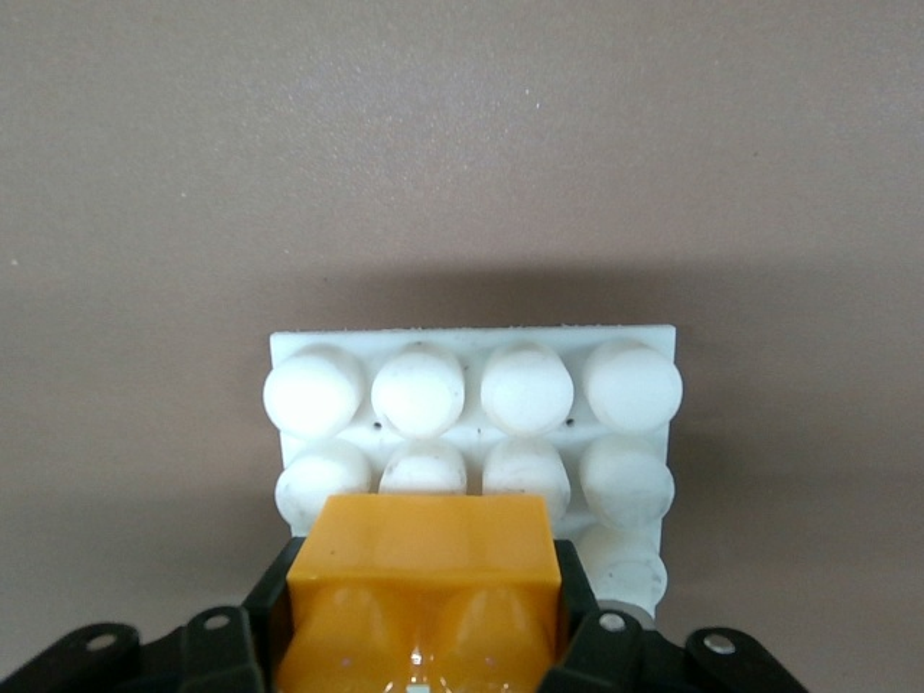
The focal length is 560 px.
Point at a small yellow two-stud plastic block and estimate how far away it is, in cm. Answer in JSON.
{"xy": [422, 592], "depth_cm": 12.3}
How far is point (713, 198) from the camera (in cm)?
17.1
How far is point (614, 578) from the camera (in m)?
0.17
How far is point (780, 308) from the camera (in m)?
0.18
